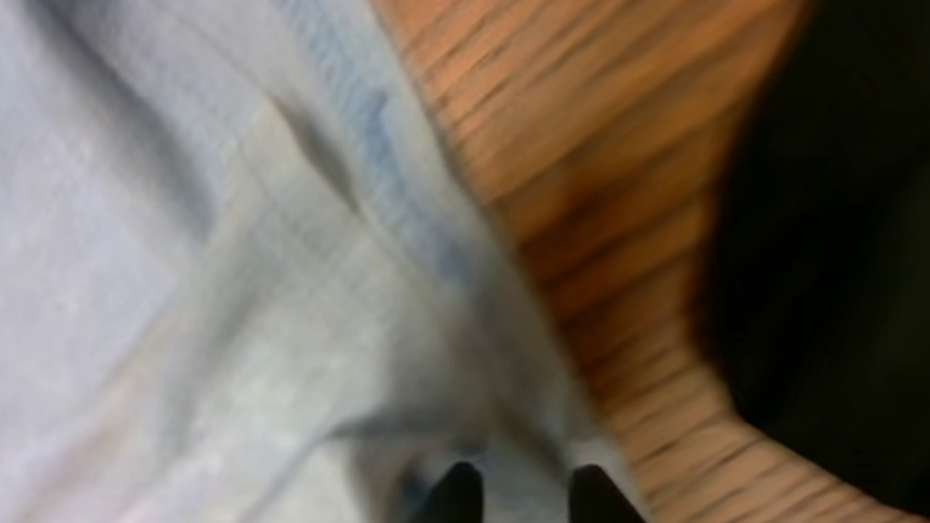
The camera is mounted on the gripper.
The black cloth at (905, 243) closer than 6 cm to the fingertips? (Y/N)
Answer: N
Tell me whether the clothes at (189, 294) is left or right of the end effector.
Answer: left
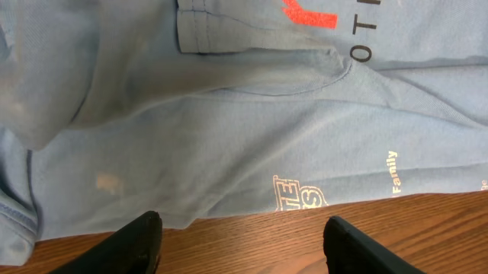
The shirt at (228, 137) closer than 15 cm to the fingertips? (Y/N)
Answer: Y
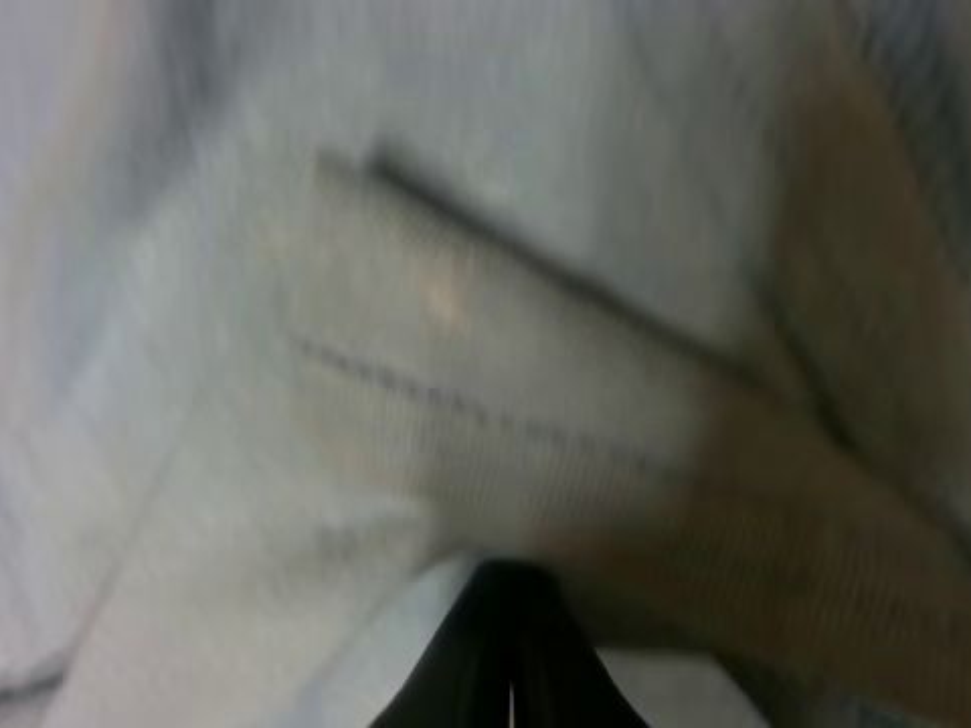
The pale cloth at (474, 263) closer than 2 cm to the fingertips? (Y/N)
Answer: N
